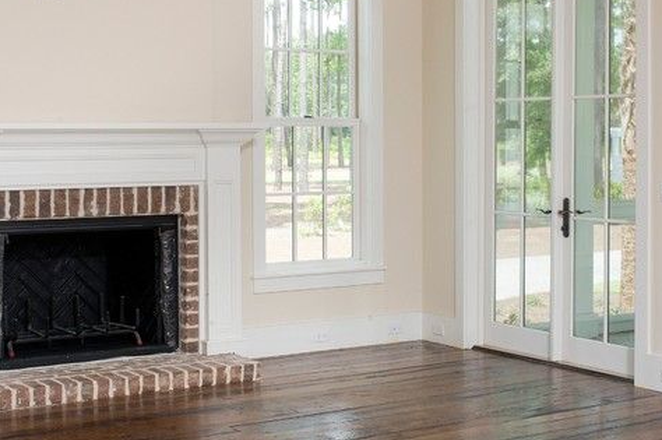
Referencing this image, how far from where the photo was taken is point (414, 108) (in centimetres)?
827

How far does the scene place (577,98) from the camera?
7145 millimetres

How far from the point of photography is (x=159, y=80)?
721 centimetres

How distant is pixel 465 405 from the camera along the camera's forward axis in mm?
6335

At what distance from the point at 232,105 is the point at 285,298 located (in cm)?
125

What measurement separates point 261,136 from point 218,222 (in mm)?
699

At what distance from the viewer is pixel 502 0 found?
770cm

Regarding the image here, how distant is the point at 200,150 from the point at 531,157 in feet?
6.49

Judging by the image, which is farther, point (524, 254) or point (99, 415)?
point (524, 254)

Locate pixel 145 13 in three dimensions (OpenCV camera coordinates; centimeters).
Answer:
(-105, -117, 713)

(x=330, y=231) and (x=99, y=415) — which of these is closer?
(x=99, y=415)

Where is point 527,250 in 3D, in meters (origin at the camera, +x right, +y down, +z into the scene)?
(1.19, 0.19, 7.60)

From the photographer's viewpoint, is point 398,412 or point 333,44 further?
point 333,44

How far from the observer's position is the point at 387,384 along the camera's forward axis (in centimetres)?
688

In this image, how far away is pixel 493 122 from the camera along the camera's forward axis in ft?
25.7

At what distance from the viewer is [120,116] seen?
7080 mm

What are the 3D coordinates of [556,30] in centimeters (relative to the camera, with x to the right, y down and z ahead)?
(131, -110, 723)

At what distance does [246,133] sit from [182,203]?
55cm

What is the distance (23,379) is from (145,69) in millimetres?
1855

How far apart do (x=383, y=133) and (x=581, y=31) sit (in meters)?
1.59

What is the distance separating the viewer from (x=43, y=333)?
7154mm
